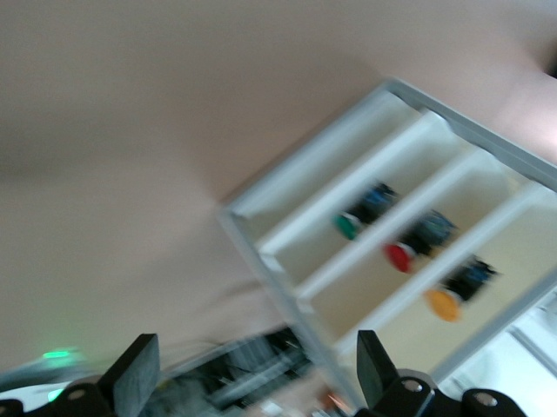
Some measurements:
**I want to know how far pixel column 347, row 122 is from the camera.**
approximately 42.1 cm

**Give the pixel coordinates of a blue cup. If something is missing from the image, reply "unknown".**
unknown

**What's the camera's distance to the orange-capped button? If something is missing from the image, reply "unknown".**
approximately 35.9 cm

